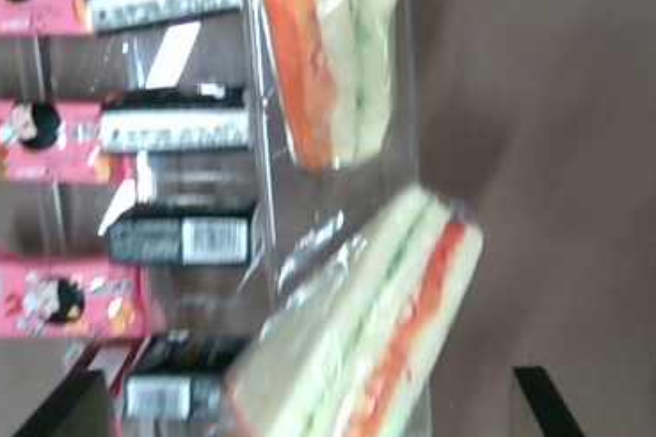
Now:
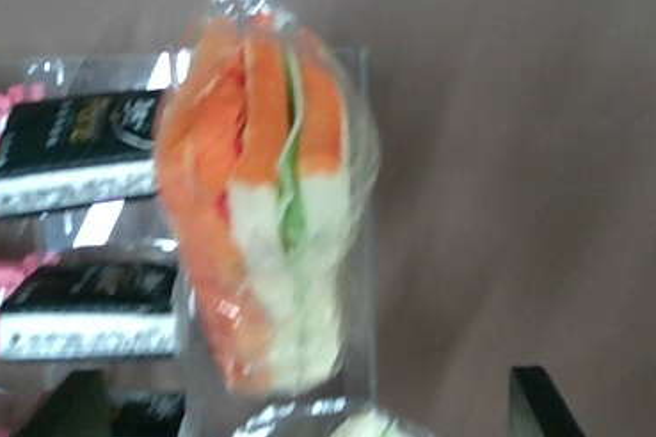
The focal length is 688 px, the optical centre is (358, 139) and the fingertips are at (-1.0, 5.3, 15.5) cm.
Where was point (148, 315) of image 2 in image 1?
[225, 110]
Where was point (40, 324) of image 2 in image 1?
[135, 121]
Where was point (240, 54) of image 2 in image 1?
out of view
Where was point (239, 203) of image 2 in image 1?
out of view
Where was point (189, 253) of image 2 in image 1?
[269, 5]
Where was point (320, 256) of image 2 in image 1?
out of view
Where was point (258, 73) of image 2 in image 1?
out of view
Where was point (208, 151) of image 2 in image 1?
out of view
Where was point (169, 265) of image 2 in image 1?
[236, 82]
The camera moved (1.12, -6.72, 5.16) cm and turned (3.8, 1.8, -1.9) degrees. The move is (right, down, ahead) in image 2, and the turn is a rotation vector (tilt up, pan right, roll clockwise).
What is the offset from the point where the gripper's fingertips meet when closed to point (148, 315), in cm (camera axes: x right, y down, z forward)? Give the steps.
Same point in image 1: (225, 110)
Lens distortion: small
Corrected for the turn = (225, 110) rotated by (-3.8, -1.8, 1.9) degrees = (203, 151)
Disparity in y = 151 - 315 = -164 px
Pixels from centre = 151 - 139 = 12 px
Depth = (focal length * move down - pixels from centre * move ahead) / disparity = (688 * (-6.72) - 12 * 5.16) / (-164) = (-4623.36 - 61.92) / (-164) = -4685.28 / (-164) = 28.6 cm
Right of the camera = (x - centre x) * depth / focal length = (148 - 358) * 28.6 / 688 = -8.7 cm
Down from the camera = (y - centre y) * depth / focal length = (315 - 139) * 28.6 / 688 = 7.3 cm
Offset = (right, down, depth) - fingertips = (-8.7, 7.3, 28.6) - (-1.0, 5.3, 15.5) = (-7.7, 2.0, 13.1) cm
Between the fingers? no
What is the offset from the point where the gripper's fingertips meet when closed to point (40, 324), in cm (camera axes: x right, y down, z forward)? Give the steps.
Same point in image 1: (135, 121)
Lens distortion: small
Corrected for the turn = (135, 121) rotated by (-3.8, -1.8, 1.9) degrees = (111, 159)
Disparity in y = 159 - 324 = -165 px
Pixels from centre = 159 - 139 = 20 px
Depth = (focal length * move down - pixels from centre * move ahead) / disparity = (688 * (-6.72) - 20 * 5.16) / (-165) = (-4623.36 - 103.2) / (-165) = -4726.56 / (-165) = 28.6 cm
Right of the camera: about -13.4 cm
Down from the camera: about 7.8 cm
Offset = (right, down, depth) - fingertips = (-13.4, 7.8, 28.6) - (-1.0, 5.3, 15.5) = (-12.4, 2.5, 13.1) cm
Between the fingers? no
